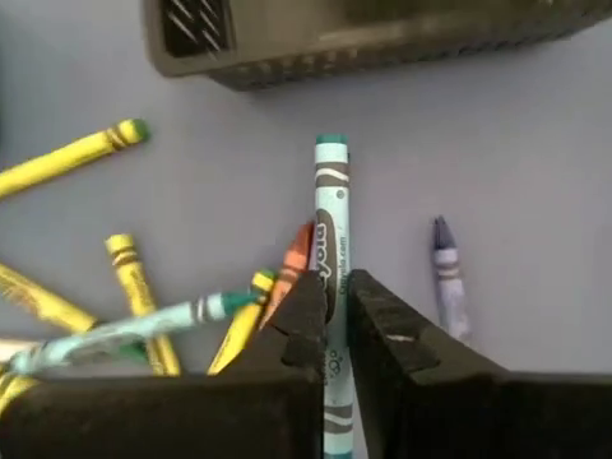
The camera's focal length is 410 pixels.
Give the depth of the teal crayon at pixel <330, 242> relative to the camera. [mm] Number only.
105

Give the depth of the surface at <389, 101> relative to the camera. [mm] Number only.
161

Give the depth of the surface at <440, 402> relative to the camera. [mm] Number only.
51

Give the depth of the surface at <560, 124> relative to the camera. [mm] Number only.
160

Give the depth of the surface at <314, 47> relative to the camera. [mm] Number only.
108

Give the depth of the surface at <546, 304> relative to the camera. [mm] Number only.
157

